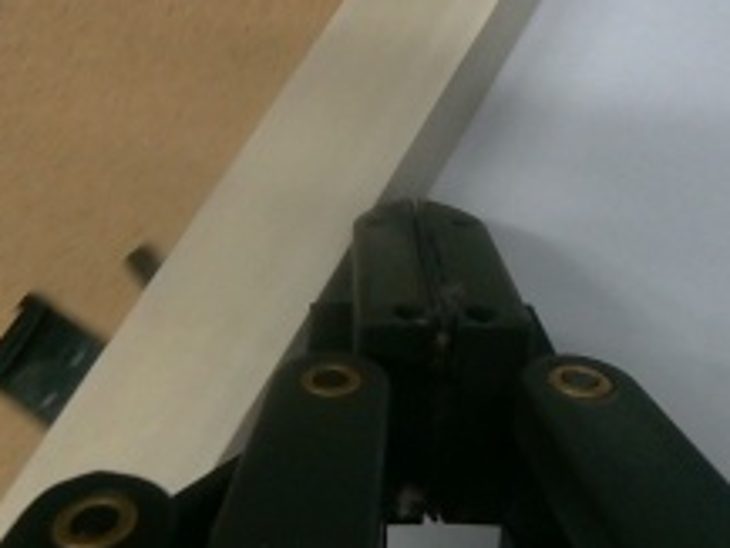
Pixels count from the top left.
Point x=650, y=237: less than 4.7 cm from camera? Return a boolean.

False

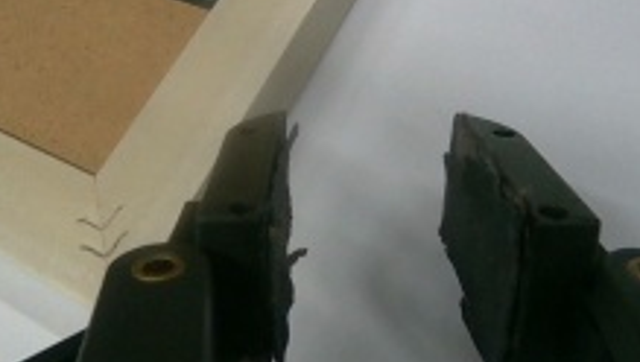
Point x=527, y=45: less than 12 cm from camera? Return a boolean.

False

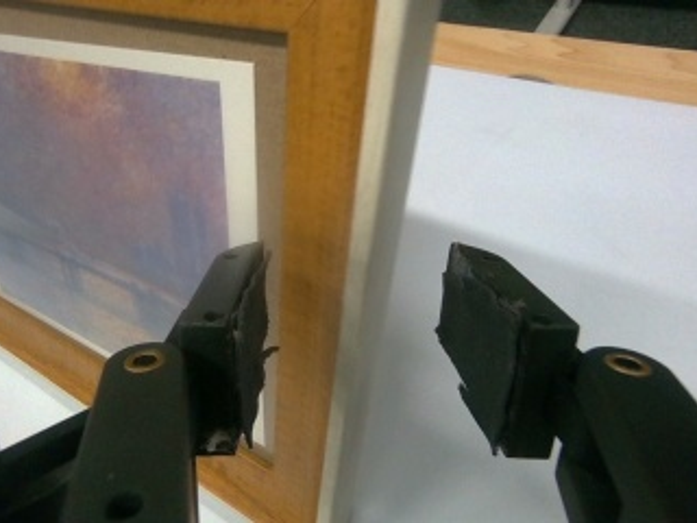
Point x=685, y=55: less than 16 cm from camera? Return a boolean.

False

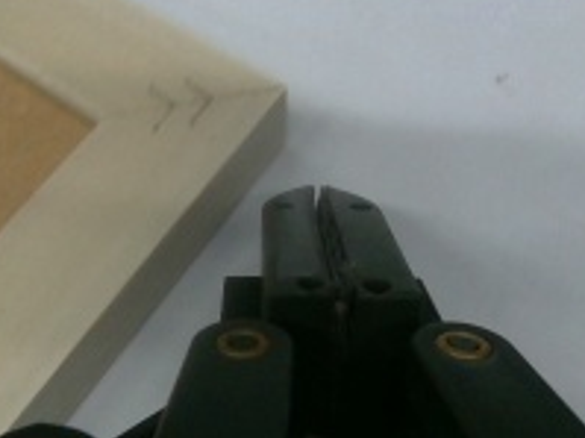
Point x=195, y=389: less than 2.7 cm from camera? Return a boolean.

False

